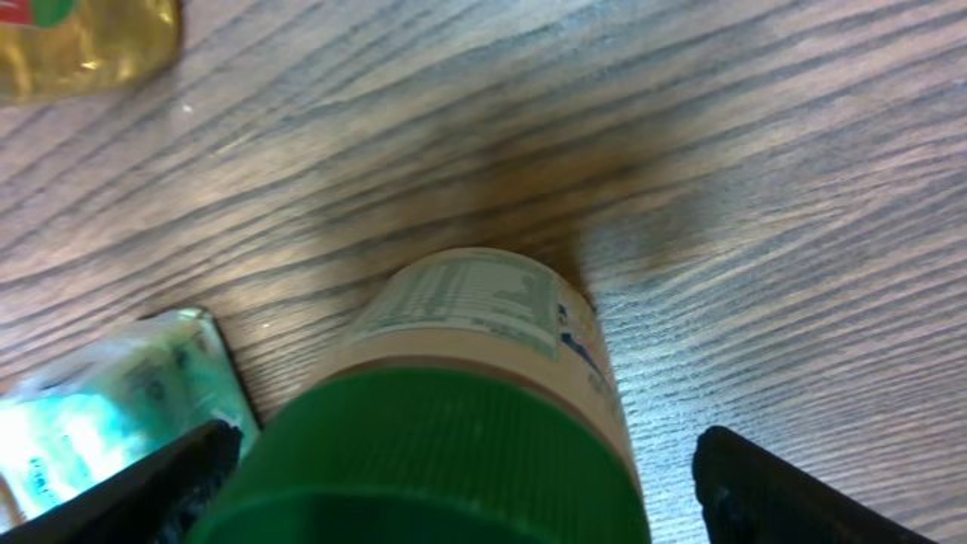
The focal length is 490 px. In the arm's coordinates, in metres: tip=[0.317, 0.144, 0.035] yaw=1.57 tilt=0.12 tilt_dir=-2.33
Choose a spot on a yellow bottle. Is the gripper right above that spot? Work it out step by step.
Yellow bottle: pixel (82, 46)
Spot straight below the gripper: (493, 341)
Offset right in the picture ≈ -0.082 m
Offset up in the picture ≈ 0.074 m
Picture right, in the arm's axes = (cos(yaw), sin(yaw)) = (cos(1.57), sin(1.57)) = (0.001, 1.000)
Picture up, in the arm's axes = (-sin(yaw), cos(yaw)) = (-1.000, 0.001)
Move = offset right · picture right + offset up · picture up = -0.082 · (0.001, 1.000) + 0.074 · (-1.000, 0.001) = (-0.074, -0.082) m
New position = tip + move = (0.317, 0.144) + (-0.074, -0.082) = (0.243, 0.062) m
Length of the move = √((-0.074)² + (-0.082)²) = 0.110 m
Lined up (within 0.02 m)? 0.110 ≥ 0.02, so no
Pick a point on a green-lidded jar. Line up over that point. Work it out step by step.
Green-lidded jar: pixel (447, 438)
Spot straight below the gripper: (493, 341)
Offset right in the picture ≈ -0.001 m
Offset up in the picture ≈ 0.029 m (measured in the arm's xy plane; from this camera angle, the point appears below the landing spot)
Picture right, in the arm's axes = (cos(yaw), sin(yaw)) = (cos(1.57), sin(1.57)) = (0.001, 1.000)
Picture up, in the arm's axes = (-sin(yaw), cos(yaw)) = (-1.000, 0.001)
Move = offset right · picture right + offset up · picture up = -0.001 · (0.001, 1.000) + 0.029 · (-1.000, 0.001) = (-0.029, -0.001) m
New position = tip + move = (0.317, 0.144) + (-0.029, -0.001) = (0.288, 0.143) m
Length of the move = √((-0.029)² + (-0.001)²) = 0.029 m
Lined up before the move (within 0.02 m)? 0.029 ≥ 0.02, so no
